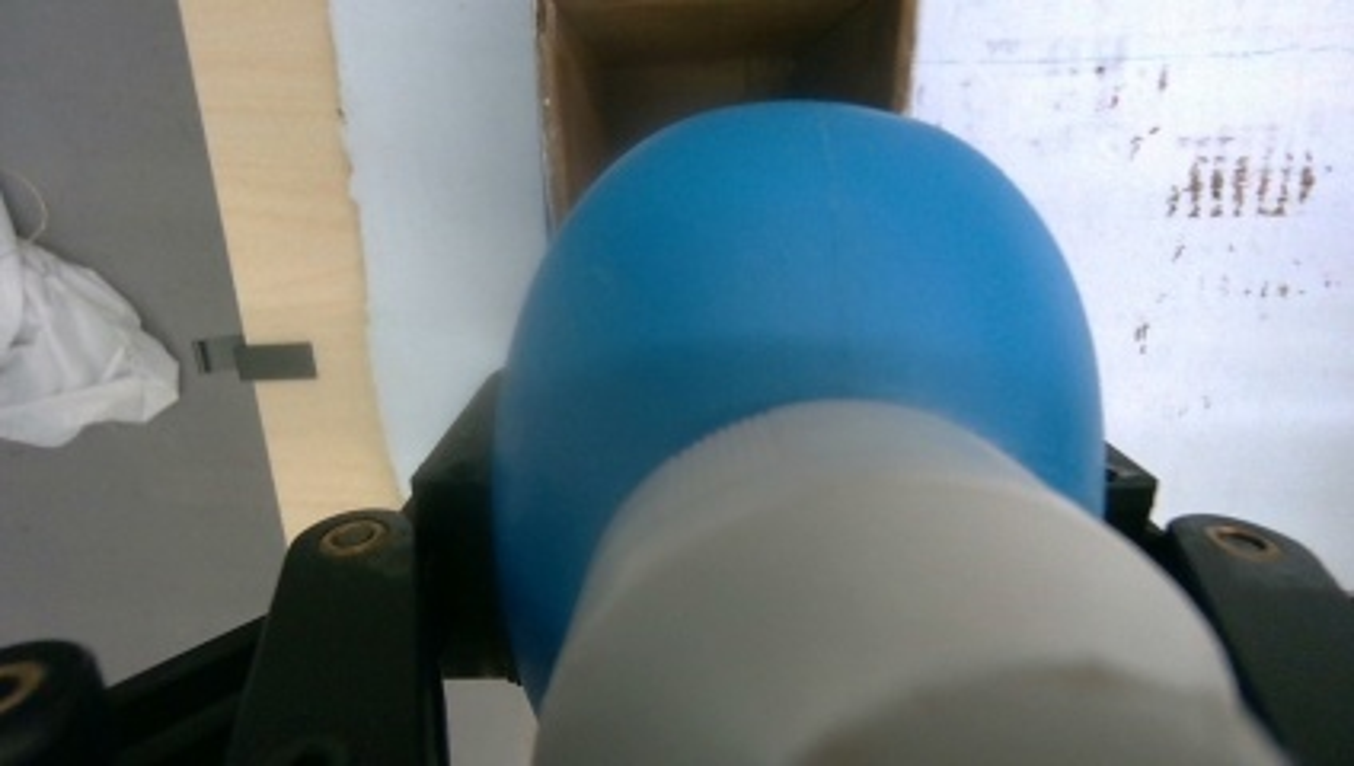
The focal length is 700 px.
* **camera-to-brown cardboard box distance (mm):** 322
